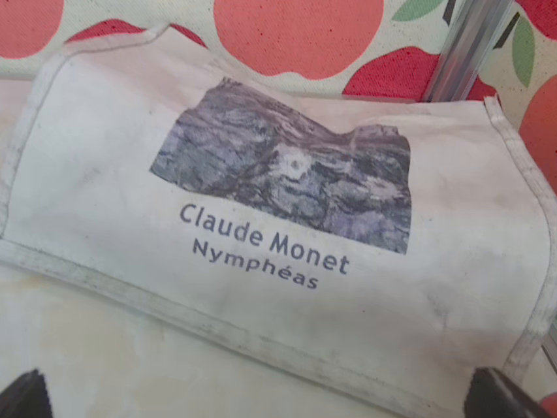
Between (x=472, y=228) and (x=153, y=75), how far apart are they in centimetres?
24.1

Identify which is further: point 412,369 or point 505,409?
point 412,369

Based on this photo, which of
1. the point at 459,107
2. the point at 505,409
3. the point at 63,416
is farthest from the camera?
the point at 459,107

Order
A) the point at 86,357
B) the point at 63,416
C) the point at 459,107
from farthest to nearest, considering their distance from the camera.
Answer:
the point at 459,107, the point at 86,357, the point at 63,416

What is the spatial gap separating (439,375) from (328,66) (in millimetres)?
339

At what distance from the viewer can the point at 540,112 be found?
0.42 metres

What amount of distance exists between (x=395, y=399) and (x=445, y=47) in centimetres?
38.5

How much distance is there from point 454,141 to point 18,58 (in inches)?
17.39

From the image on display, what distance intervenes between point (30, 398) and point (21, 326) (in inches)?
8.67

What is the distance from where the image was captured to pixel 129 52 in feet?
1.11

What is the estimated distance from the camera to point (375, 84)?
53.9 centimetres

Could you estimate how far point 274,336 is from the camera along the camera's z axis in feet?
0.95

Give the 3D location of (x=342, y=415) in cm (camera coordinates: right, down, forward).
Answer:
(3.7, 11.3, 28.5)

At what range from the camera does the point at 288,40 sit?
0.48 m

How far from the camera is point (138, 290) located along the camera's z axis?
0.951ft

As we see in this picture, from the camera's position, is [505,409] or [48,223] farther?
[48,223]

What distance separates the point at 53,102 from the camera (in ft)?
0.90

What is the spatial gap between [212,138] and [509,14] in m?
0.36

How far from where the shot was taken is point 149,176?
273mm

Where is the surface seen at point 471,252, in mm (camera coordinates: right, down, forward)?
(113, 22, 272)

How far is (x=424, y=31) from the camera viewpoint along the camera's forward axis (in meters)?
0.49

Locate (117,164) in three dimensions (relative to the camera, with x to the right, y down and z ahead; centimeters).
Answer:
(-10.2, -2.7, 27.3)
